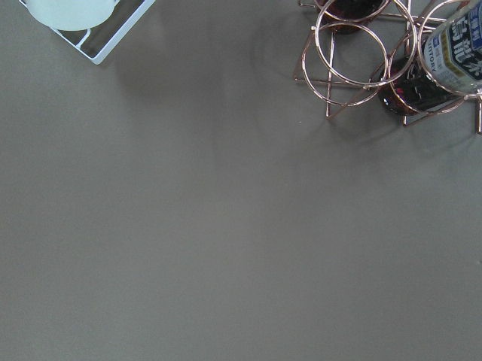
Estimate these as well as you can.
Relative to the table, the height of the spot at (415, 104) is 59 millimeters.
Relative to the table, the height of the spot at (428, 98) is 79 millimeters.
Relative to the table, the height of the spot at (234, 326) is 0 millimeters.
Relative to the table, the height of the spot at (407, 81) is 73 millimeters.
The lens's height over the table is 393 millimeters.
